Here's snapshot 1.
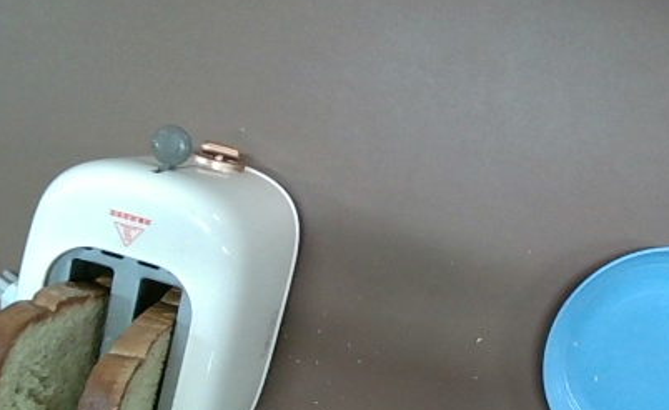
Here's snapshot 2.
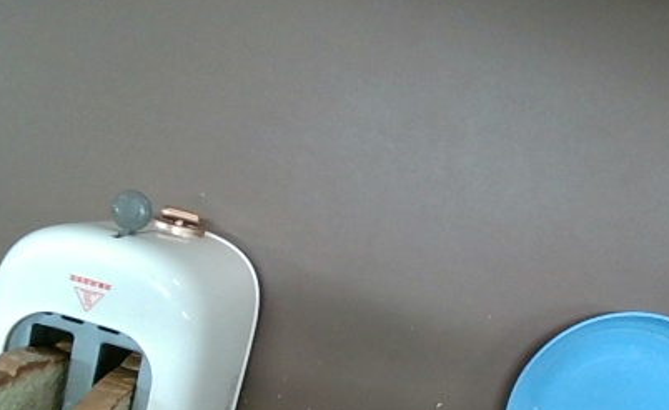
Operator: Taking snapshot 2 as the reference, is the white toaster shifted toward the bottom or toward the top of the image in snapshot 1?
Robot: toward the top
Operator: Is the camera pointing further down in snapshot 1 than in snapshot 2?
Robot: yes
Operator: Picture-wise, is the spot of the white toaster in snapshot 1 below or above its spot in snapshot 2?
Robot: above
